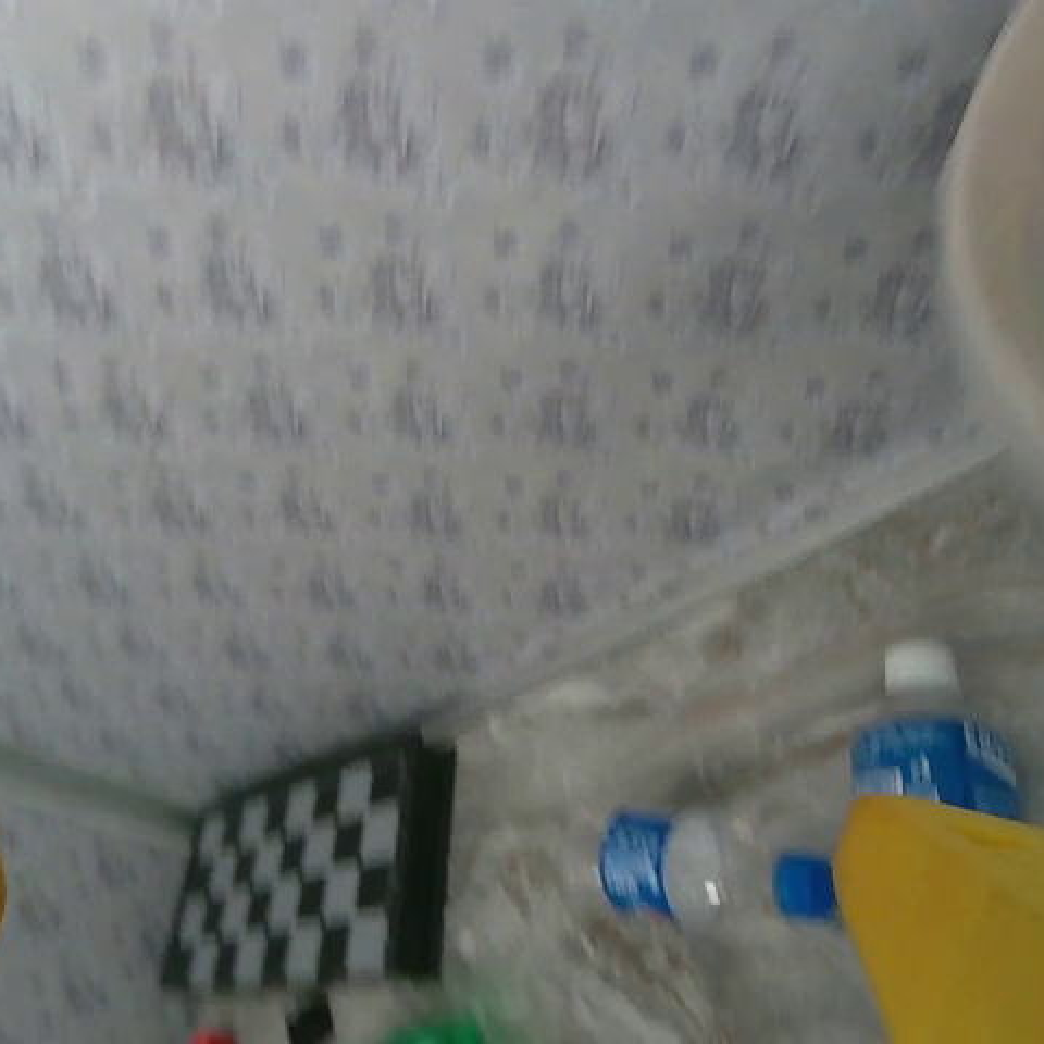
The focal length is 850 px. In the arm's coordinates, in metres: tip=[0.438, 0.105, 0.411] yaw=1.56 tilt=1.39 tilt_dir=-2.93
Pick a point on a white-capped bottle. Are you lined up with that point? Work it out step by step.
White-capped bottle: pixel (929, 751)
Going straight down, the gripper lands: right of the picture
Offset right in the picture ≈ -0.029 m
Offset up in the picture ≈ 0.160 m
Picture right, in the arm's axes = (cos(yaw), sin(yaw)) = (cos(1.56), sin(1.56)) = (0.011, 1.000)
Picture up, in the arm's axes = (-sin(yaw), cos(yaw)) = (-1.000, 0.011)
Move = offset right × picture right + offset up × picture up = -0.029 × (0.011, 1.000) + 0.160 × (-1.000, 0.011) = (-0.160, -0.027) m
Target = tip + move = (0.438, 0.105) + (-0.160, -0.027) = (0.278, 0.078) m
Distance to move = √((-0.160)² + (-0.027)²) = 0.162 m
Lined up (within 0.02 m)? 0.162 ≥ 0.02, so no
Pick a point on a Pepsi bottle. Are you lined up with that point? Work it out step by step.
Pepsi bottle: pixel (690, 866)
Going straight down, the gripper lands: right of the picture
Offset right in the picture ≈ -0.161 m
Offset up in the picture ≈ 0.161 m
Picture right, in the arm's axes = (cos(yaw), sin(yaw)) = (cos(1.56), sin(1.56)) = (0.011, 1.000)
Picture up, in the arm's axes = (-sin(yaw), cos(yaw)) = (-1.000, 0.011)
Move = offset right × picture right + offset up × picture up = -0.161 × (0.011, 1.000) + 0.161 × (-1.000, 0.011) = (-0.163, -0.159) m
Target = tip + move = (0.438, 0.105) + (-0.163, -0.159) = (0.275, -0.054) m
Distance to move = √((-0.163)² + (-0.159)²) = 0.228 m
Lined up (within 0.02 m)? 0.228 ≥ 0.02, so no
